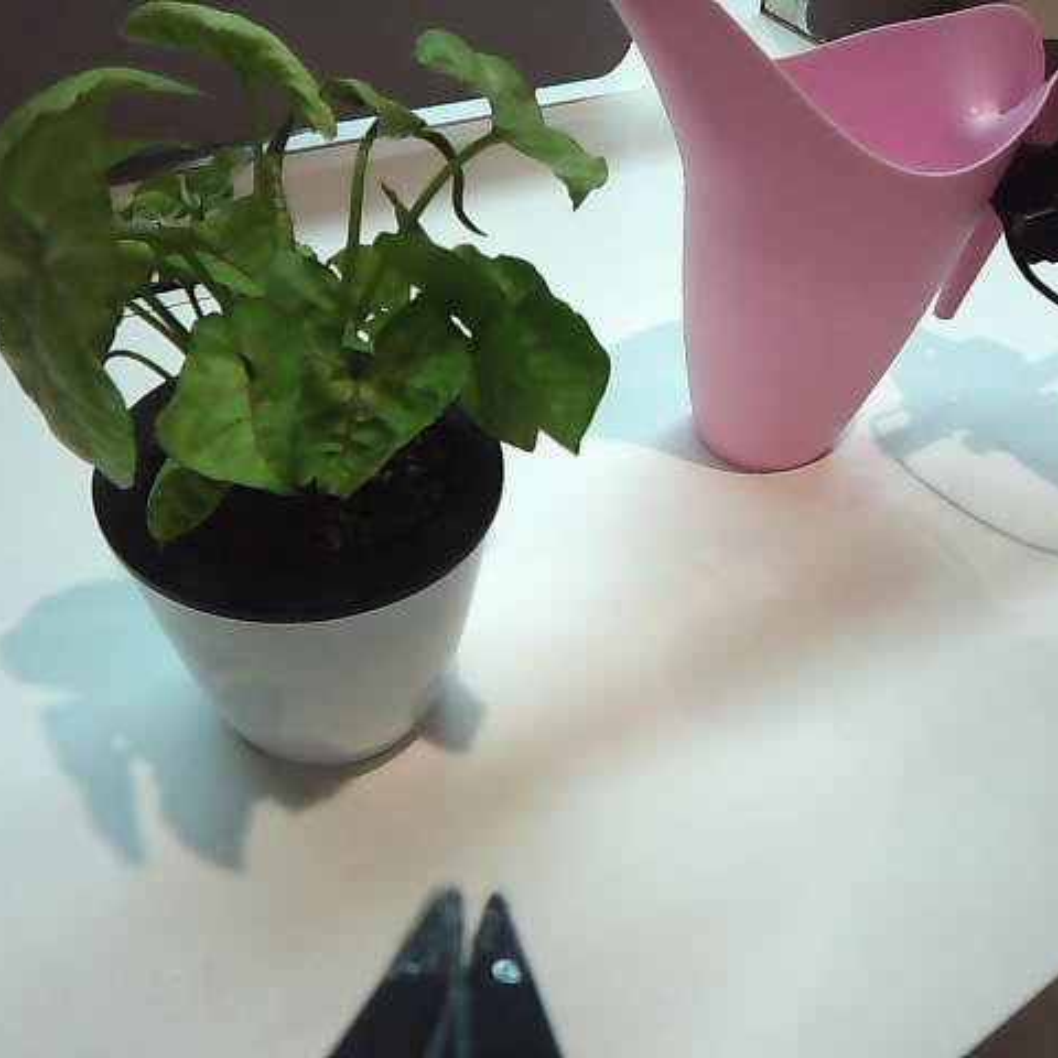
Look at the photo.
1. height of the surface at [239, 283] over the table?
8.4 inches
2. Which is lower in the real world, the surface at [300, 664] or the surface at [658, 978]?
the surface at [658, 978]
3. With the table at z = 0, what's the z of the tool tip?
10.6 inches
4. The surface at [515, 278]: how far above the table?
8.5 inches
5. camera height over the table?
14.3 inches
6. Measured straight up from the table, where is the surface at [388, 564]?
4.9 inches
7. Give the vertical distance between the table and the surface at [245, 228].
8.5 inches
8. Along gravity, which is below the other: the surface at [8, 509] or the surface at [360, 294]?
the surface at [8, 509]
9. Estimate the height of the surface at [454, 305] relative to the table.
8.2 inches
